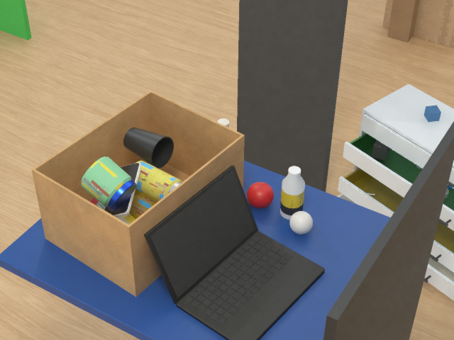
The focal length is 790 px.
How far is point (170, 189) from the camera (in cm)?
182.9
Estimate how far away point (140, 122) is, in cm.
204.4
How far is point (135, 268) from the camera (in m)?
1.739
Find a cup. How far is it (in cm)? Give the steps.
Position in the image: (149, 146)
Opposite edges: (125, 133), (170, 156)
Size in pixels = sqrt((170 - 125)**2 + (156 - 133)**2) = 51 px
Actual size ~ 12.3 cm
Depth = focal length * actual size / size in pixels = 790 * 12.3 / 51 = 190.5 cm
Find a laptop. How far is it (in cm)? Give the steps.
Position in the image: (228, 263)
Opposite edges: (179, 207), (278, 319)
Size in pixels = sqrt((278 - 179)**2 + (319 - 207)**2) = 149 px
Actual size ~ 32.8 cm
Depth = focal length * actual size / size in pixels = 790 * 32.8 / 149 = 173.9 cm
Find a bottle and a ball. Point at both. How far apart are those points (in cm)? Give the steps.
Bottle: at (292, 193), depth ~ 193.0 cm
Ball: at (301, 222), depth ~ 191.2 cm
Difference across the image ~ 7.4 cm
Depth difference = 193.0 - 191.2 = 1.8 cm
Total distance = sqrt(difference across the image**2 + depth difference**2) = sqrt(7.4**2 + 1.8**2) = 7.6 cm
